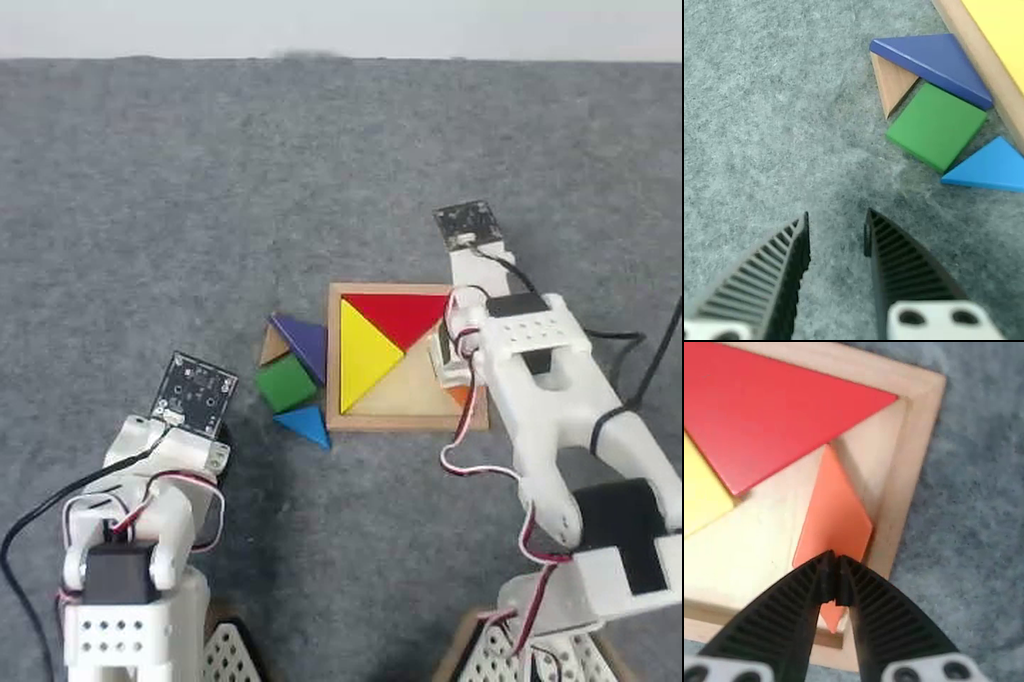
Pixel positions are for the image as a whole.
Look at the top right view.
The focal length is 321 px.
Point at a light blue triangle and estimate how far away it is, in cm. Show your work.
Pixel: (1001, 169)
Endpoints: (998, 189), (1004, 138)
Size in the image = √((1004 - 998)² + (189 - 138)²) = 51 px
True size ≈ 2.2 cm
Distance = focal length · true size / size in the image = 321 · 2.2 / 51 = 13.8 cm
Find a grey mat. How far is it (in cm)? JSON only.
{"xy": [721, 106], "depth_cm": 18.6}
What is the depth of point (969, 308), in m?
0.07
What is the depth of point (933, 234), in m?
0.14
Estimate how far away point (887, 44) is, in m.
0.16
